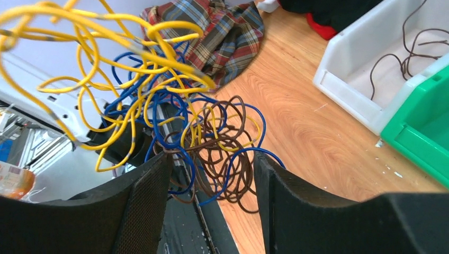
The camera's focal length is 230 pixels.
<question>Can you tell me which way the gripper should slide sideways to avoid the green bin near x=415, y=132?</question>
<answer>left</answer>
<question>Is the gripper located left or right of the white bin near x=370, y=39 in the camera view?</question>
<answer>left</answer>
<question>Which way does the green bin near x=415, y=132 have to go in the picture to reach the white bin near x=370, y=39? Up or down?</question>
<answer>up</answer>
